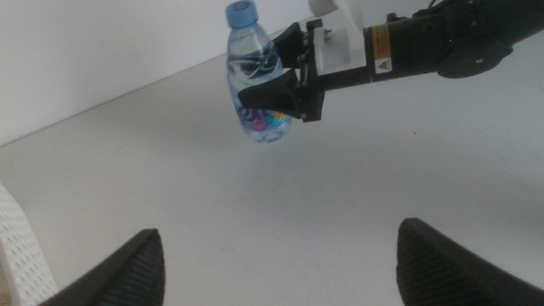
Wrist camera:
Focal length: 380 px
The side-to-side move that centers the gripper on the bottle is 2 cm to the left.
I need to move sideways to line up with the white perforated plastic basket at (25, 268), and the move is 24 cm to the left.
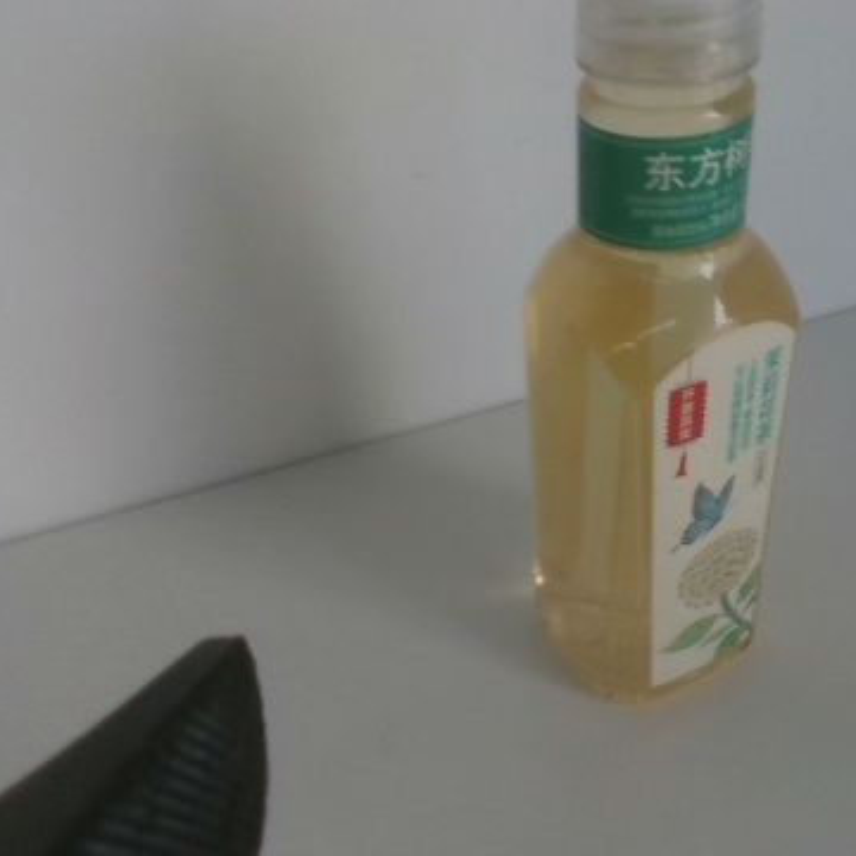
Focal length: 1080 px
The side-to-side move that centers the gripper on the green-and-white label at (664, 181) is 2 cm to the right.
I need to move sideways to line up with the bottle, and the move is 2 cm to the right.
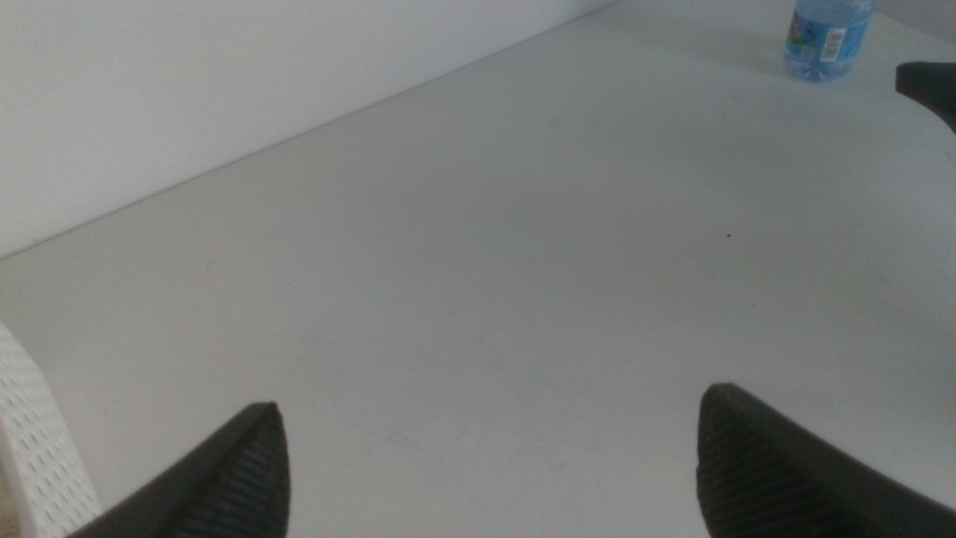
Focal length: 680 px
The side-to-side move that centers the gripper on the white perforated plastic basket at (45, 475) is 23 cm to the left.
